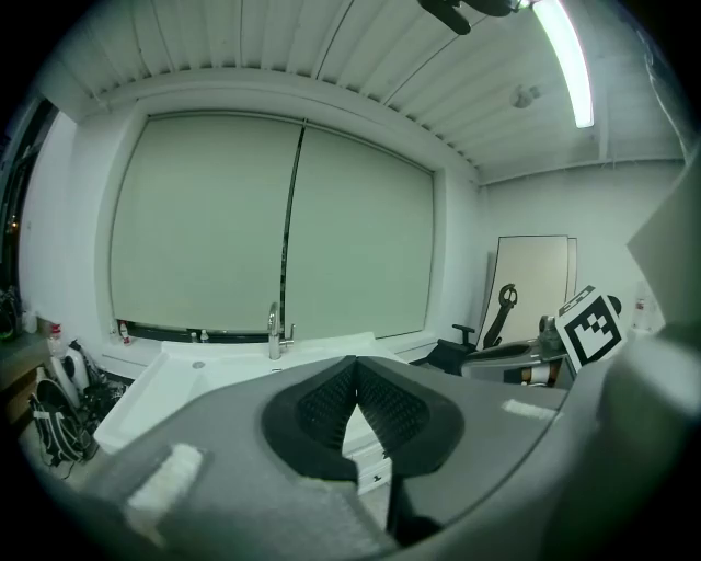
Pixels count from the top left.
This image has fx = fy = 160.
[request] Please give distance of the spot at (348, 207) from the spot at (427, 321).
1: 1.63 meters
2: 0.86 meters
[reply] 1
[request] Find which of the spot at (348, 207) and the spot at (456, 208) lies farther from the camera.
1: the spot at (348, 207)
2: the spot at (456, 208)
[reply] 2
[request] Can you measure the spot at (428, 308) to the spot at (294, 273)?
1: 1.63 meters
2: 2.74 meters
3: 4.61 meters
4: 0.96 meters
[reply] 1
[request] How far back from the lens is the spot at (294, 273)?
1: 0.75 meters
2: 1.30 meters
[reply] 2
